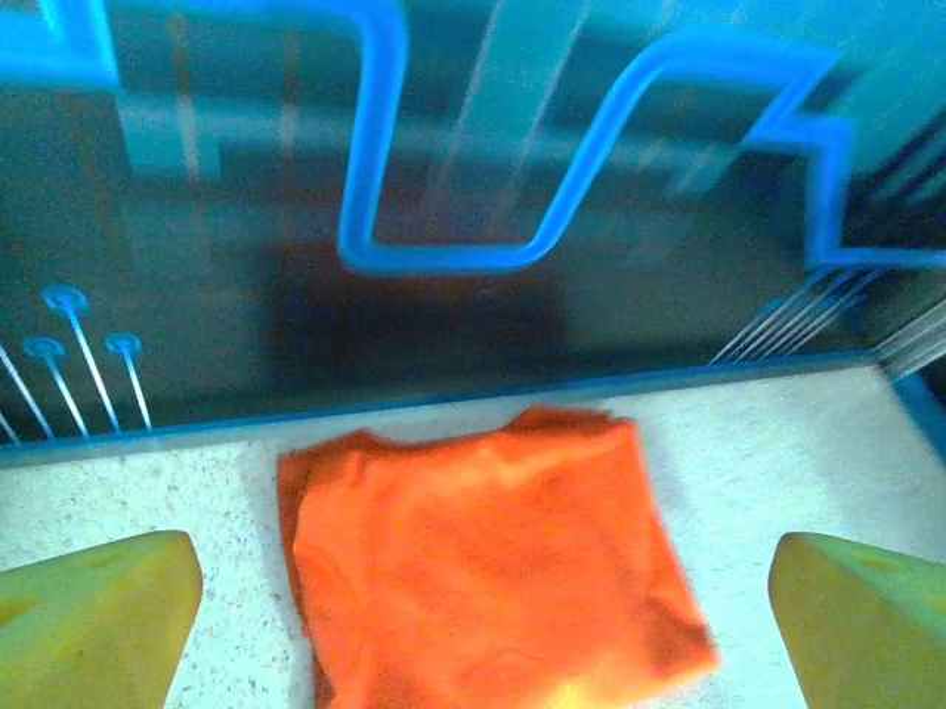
Query: My fingers vs the orange cloth @ 488,569: how far apart, left to right?
Result: 0.2 inches to the right
Query: How much more must the gripper move forward for its fingers to be level with the orange cloth @ 488,569?
Result: 7.5 inches
Query: Please tell me how far I should go up or down in the gripper's frame to center on the orange cloth @ 488,569.
Result: 8.2 inches down
